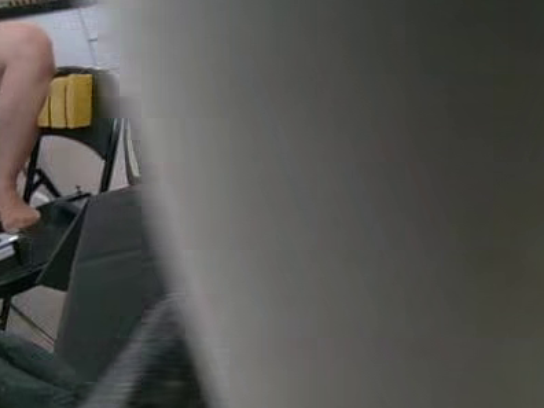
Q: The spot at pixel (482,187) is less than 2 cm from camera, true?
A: No.
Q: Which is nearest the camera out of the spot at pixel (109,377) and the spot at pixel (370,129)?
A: The spot at pixel (370,129).
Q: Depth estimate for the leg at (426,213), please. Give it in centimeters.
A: Approx. 3.8 cm.
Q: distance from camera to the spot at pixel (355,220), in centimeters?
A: Approx. 3.9 cm.
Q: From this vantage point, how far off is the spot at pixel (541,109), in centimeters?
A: Approx. 3.4 cm.
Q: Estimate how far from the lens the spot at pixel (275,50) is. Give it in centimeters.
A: Approx. 3.6 cm.
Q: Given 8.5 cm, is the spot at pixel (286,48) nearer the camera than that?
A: Yes.
